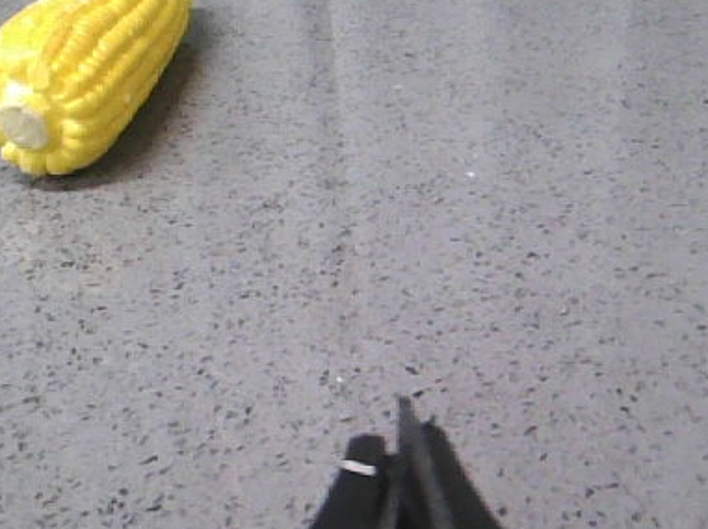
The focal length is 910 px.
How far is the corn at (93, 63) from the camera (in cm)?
31.0
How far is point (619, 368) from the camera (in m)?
0.217
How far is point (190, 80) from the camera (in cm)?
38.3
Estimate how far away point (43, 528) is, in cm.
18.6
